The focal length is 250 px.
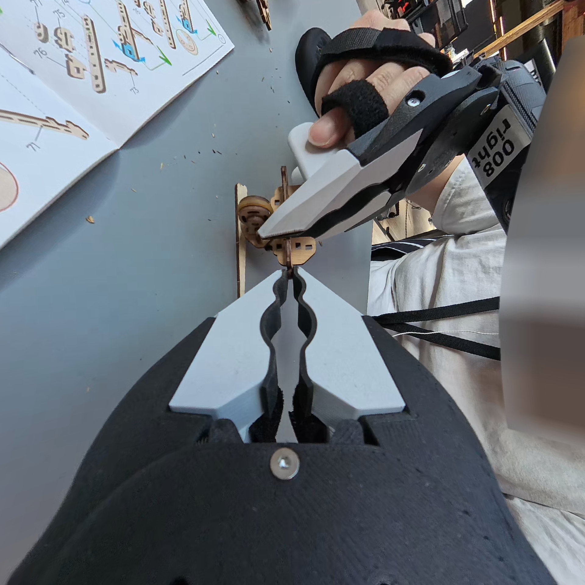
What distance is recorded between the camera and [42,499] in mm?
85

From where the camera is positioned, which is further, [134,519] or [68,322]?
[68,322]

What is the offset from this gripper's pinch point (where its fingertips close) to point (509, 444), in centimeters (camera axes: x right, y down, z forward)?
(22.4, 17.1, 10.0)

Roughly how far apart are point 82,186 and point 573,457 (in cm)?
42.3

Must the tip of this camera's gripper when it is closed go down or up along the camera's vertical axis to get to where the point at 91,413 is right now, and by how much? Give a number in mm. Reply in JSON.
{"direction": "down", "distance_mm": 63}

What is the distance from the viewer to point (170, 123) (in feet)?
0.480

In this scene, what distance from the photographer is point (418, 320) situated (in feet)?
1.097

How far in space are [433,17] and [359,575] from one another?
445.1 cm

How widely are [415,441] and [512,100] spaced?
19.6 centimetres

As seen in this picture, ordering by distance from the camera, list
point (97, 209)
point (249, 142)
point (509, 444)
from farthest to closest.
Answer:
point (509, 444) → point (249, 142) → point (97, 209)

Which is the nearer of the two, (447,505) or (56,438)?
(447,505)

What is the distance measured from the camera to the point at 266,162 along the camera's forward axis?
0.675 ft

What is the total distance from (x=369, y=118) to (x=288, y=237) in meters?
0.075

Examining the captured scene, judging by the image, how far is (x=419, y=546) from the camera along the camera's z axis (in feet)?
0.131

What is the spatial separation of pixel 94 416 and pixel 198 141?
0.528 feet

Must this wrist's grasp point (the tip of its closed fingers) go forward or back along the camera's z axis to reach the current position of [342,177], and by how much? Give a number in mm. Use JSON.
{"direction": "back", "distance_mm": 26}

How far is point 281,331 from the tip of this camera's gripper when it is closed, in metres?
0.056

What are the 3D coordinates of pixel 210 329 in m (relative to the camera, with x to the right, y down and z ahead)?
(-0.030, 0.014, 0.090)

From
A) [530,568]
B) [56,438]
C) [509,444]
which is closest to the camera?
[530,568]

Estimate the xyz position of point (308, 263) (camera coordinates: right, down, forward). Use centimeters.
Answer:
(1.5, -2.7, 22.8)

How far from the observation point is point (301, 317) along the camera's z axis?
108 mm

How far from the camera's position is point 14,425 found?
8.4cm

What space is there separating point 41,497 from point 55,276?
0.258 ft

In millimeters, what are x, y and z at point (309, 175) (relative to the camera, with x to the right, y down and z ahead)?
(10, -67, 140)

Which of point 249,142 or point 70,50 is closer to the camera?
point 70,50

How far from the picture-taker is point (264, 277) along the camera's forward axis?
182 mm

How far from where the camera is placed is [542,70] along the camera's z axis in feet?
1.903
